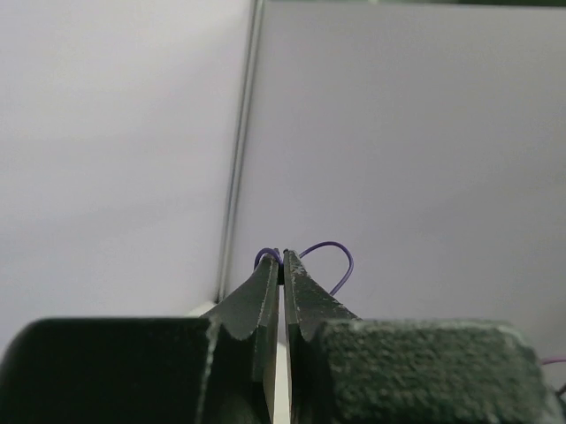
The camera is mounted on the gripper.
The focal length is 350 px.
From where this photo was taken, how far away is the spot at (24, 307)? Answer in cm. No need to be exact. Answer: 66 centimeters
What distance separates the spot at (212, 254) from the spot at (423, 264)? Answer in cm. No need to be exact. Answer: 62 centimeters
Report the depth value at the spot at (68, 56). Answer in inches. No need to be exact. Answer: 23 inches
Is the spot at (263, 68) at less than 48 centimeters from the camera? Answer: No
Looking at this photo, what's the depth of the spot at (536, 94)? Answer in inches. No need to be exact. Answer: 25 inches
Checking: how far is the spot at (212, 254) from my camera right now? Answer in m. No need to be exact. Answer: 1.10 meters
